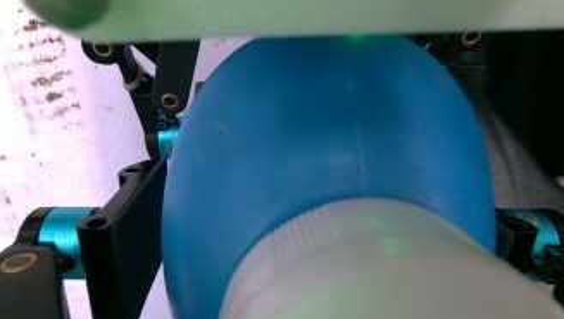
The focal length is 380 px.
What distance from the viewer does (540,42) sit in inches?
13.22

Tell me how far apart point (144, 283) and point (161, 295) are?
7.52 inches

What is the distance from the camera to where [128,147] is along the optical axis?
9.97 inches

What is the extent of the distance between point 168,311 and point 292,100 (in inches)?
10.11

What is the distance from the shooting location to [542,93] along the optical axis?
343 mm

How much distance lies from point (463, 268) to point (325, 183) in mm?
29

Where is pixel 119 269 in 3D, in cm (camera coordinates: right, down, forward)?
(-4.2, 2.8, 9.2)

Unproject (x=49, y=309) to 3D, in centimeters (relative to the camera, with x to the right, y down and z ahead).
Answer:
(-4.3, 2.8, 6.5)

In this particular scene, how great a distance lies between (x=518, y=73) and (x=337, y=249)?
1.196 ft

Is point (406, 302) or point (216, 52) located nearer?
point (406, 302)

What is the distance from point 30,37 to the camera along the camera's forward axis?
233 mm

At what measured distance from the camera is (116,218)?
3.71 inches

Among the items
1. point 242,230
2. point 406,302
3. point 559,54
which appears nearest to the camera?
point 406,302

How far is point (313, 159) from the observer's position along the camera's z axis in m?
0.078

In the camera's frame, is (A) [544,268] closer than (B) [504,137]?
Yes

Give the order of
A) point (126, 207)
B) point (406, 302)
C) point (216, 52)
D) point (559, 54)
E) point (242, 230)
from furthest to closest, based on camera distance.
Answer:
1. point (559, 54)
2. point (216, 52)
3. point (126, 207)
4. point (242, 230)
5. point (406, 302)

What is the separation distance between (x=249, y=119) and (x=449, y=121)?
46 mm

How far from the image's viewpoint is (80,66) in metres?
0.239

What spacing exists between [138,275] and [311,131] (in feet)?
0.218

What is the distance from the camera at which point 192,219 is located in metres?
0.082

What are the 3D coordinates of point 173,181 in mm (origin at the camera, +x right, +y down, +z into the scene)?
(-26, 5, 86)

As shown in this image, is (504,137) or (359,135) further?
(504,137)

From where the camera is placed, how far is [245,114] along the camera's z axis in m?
0.082
